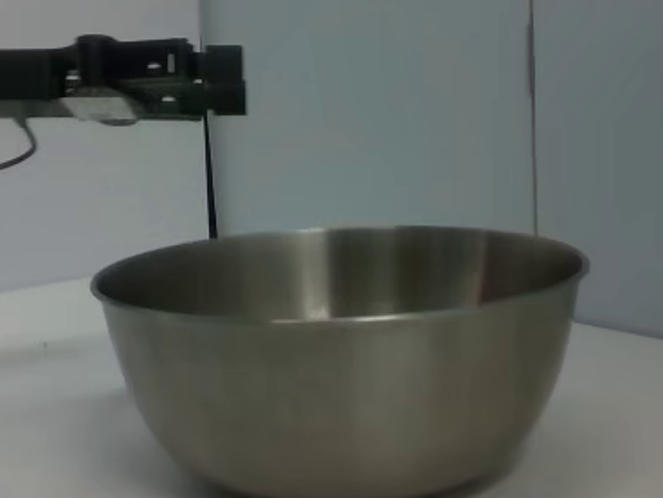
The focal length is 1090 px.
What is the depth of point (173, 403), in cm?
42.5
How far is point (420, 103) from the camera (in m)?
0.803
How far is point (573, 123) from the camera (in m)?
0.701
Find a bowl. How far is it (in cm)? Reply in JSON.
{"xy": [370, 367], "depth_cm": 39.3}
